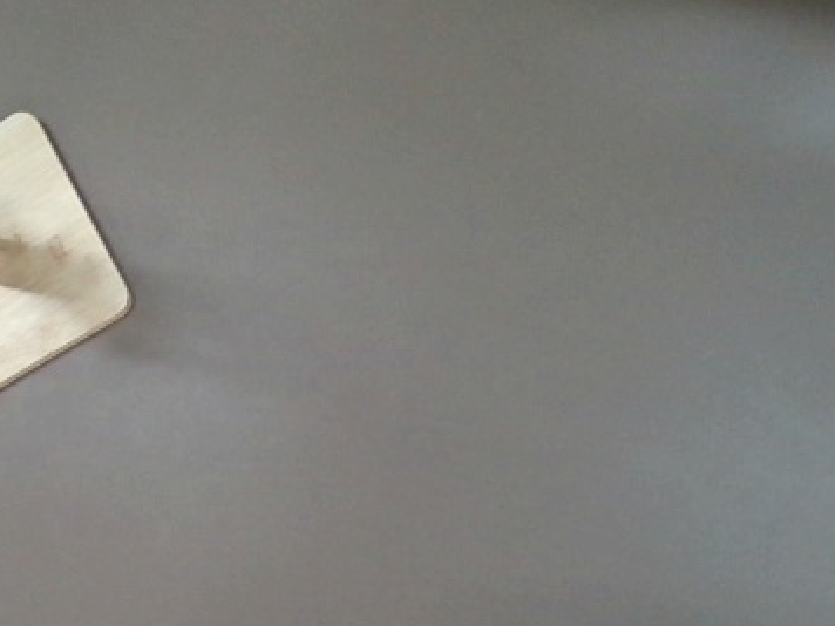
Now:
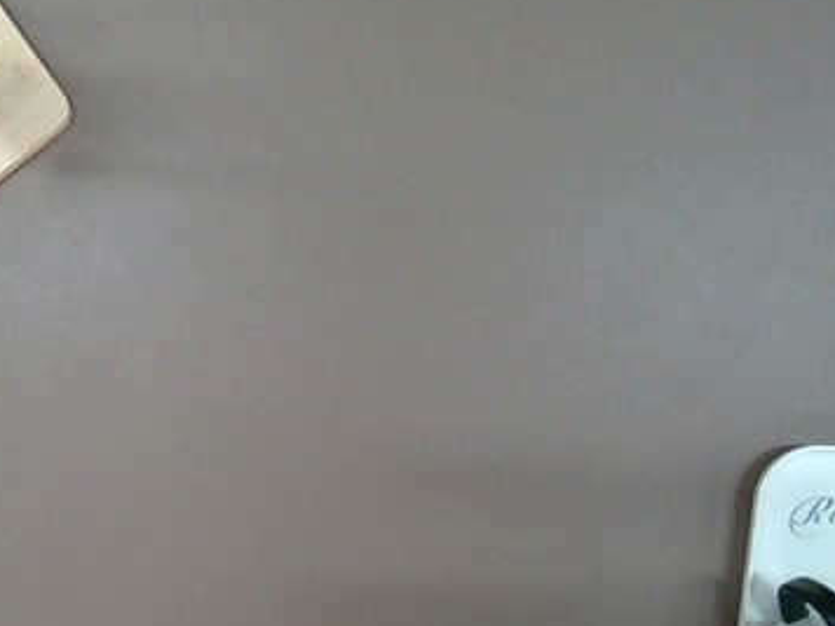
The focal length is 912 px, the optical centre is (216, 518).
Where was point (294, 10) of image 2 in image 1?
[345, 238]
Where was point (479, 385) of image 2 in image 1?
[483, 605]
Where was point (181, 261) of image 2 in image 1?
[211, 448]
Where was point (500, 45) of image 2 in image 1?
[535, 291]
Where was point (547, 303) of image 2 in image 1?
[558, 536]
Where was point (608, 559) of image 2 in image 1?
out of view
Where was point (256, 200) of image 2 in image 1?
[289, 402]
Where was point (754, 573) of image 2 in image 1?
out of view
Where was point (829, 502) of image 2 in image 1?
out of view
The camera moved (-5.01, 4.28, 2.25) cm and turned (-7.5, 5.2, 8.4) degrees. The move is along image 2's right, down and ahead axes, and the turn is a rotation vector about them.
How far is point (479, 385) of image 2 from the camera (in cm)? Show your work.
Same point in image 1: (483, 605)
Lens distortion: small
Corrected for the turn = (483, 605) rotated by (7.5, -5.2, -8.4) degrees = (396, 452)
Shift in x = 396 - 479 = -83 px
Pixels from centre = 396 - 216 = 180 px
Depth = (focal length * move right - pixels from centre * move ahead) / shift = (912 * (-5.01) - 180 * 2.25) / (-83) = (-4569.12 - 405) / (-83) = -4974.12 / (-83) = 59.9 cm
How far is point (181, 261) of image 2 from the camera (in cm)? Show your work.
Same point in image 1: (211, 448)
Lens distortion: small
Corrected for the turn = (211, 448) rotated by (7.5, -5.2, -8.4) degrees = (108, 333)
Shift in x = 108 - 181 = -73 px
Pixels from centre = 108 - 216 = -108 px
Depth = (focal length * move right - pixels from centre * move ahead) / shift = (912 * (-5.01) - (-108) * 2.25) / (-73) = (-4569.12 - (-243)) / (-73) = -4326.12 / (-73) = 59.3 cm
